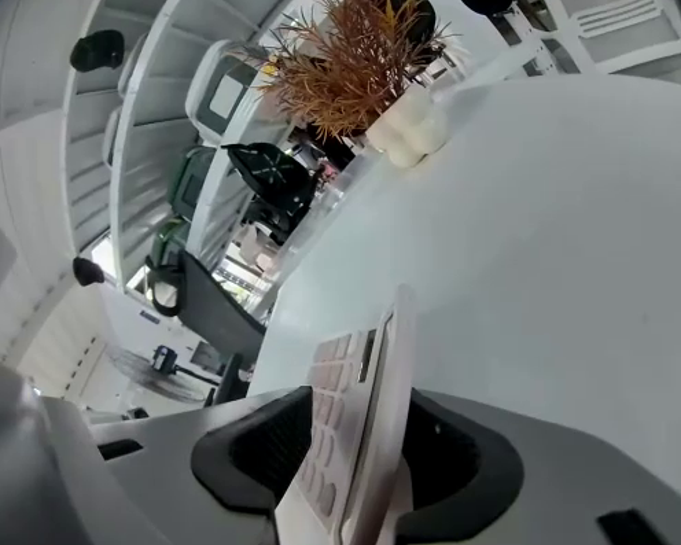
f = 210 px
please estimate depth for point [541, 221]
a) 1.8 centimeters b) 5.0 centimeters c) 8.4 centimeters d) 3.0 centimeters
c
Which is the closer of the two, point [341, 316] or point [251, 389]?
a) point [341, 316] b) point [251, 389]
a
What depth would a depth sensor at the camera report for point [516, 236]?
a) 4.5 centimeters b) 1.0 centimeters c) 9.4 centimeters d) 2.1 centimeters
c
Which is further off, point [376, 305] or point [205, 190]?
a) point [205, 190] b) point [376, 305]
a
